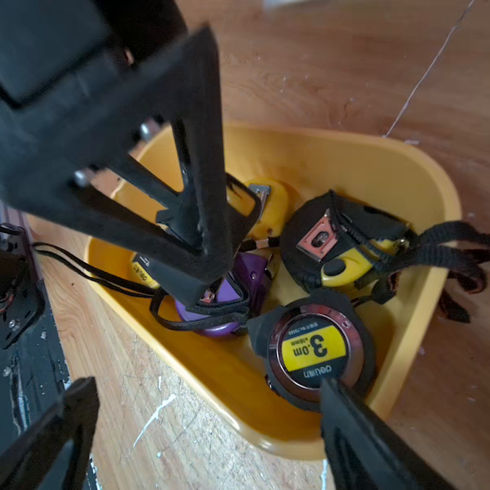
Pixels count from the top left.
> Please tell me the depth of the yellow label @ [320, 346] as seen from the camera. Roughly is fine. Reply in plain English.
The yellow label @ [320, 346] is at a depth of 15 cm.
> how long the yellow label @ [320, 346] is? Roughly is fine. Reply in plain English.
The longest measurement of the yellow label @ [320, 346] is around 3 cm.
